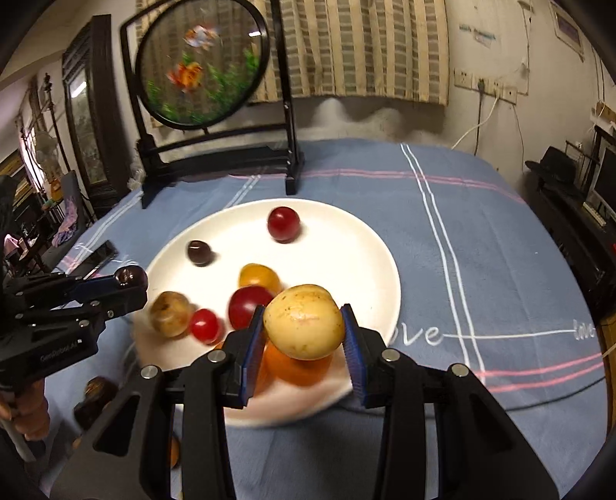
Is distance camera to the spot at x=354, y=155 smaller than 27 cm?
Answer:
No
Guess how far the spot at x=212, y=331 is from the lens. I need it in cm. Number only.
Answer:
17.5
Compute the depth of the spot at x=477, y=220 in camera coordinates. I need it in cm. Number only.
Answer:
25.9
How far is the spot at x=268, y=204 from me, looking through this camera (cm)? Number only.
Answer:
29.5
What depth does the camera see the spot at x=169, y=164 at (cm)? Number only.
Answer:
44.9
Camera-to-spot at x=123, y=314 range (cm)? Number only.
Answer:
12.8
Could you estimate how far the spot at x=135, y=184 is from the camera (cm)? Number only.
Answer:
104.9
